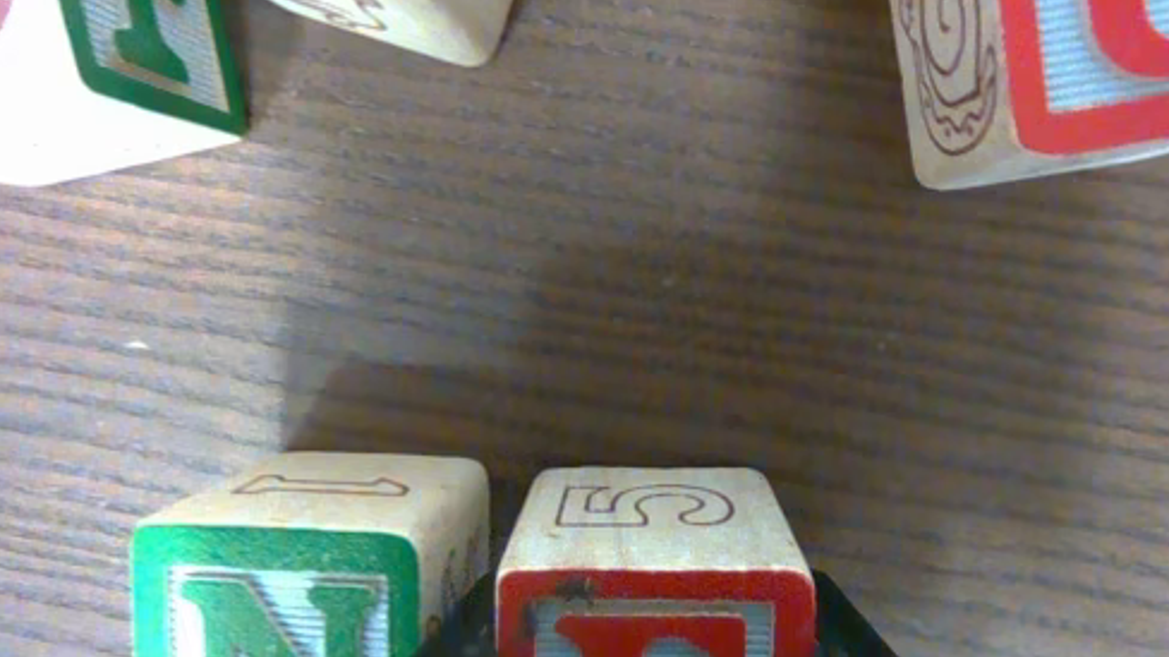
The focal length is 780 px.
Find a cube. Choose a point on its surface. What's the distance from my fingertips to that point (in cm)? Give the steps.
Where the fingertips would meet: at (630, 622), depth ≈ 9.5 cm
Cube: at (657, 581), depth ≈ 7.3 cm
Forward = object depth - fingertip depth = 7.3 - 9.5 = -2.2 cm
Right of the fingertips ≈ 0.3 cm
Down from the fingertips ≈ -1.2 cm
Distance = sqrt(forward^2 + right^2 + down^2) = sqrt((-2.2)^2 + 0.3^2 + (-1.2)^2) = 2.5 cm
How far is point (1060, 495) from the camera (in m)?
0.102
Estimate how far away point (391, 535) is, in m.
0.079
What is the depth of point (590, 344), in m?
0.103
